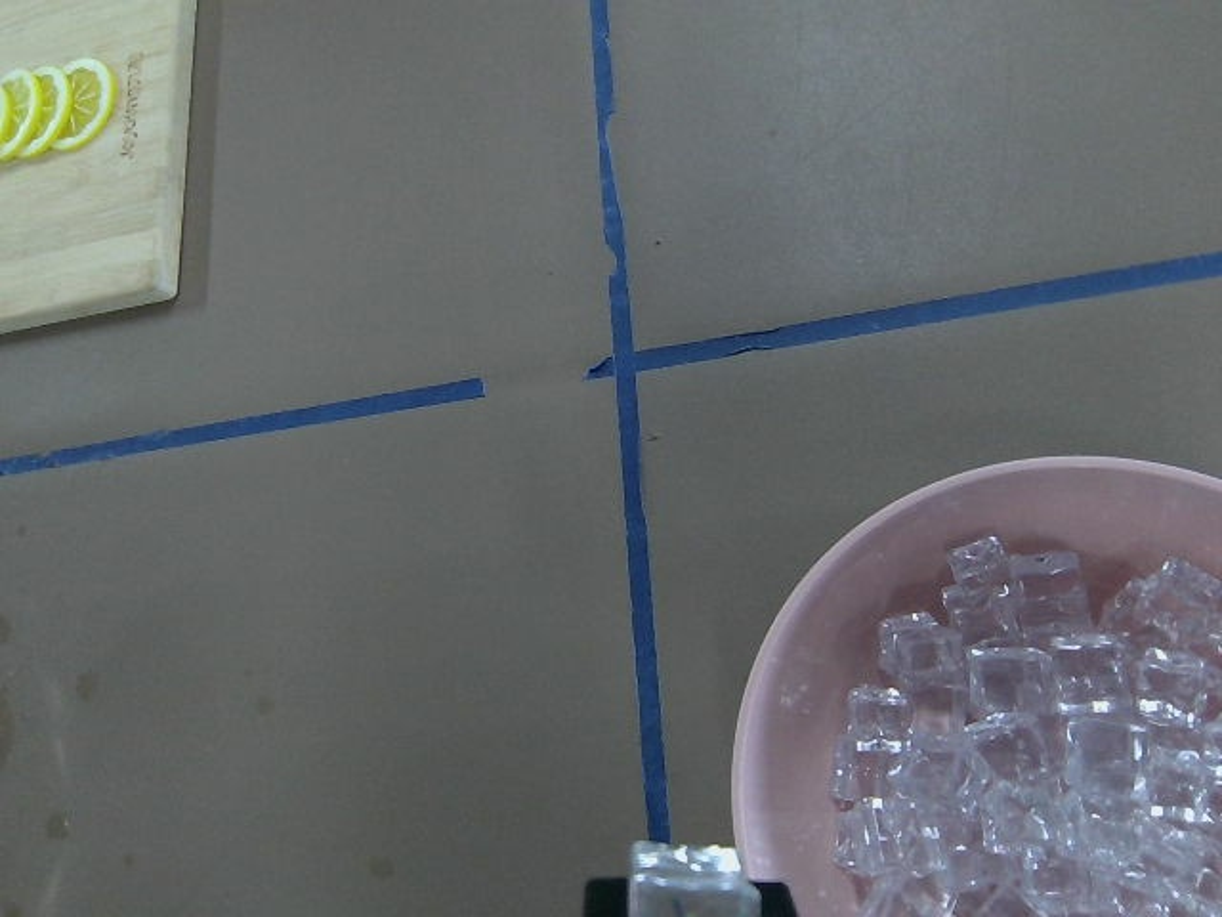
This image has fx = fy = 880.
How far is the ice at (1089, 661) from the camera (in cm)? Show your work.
Real span ≈ 2.6 cm
Opposite edges: (1087, 634), (1093, 712)
Apparent span = √((1093 − 1087)² + (712 − 634)²) = 78 px
Distance = focal length × real span / apparent span = 880 × 2.6 / 78 = 29.3 cm
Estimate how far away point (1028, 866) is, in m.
0.290
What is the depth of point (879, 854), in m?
0.308
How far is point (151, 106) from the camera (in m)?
0.515
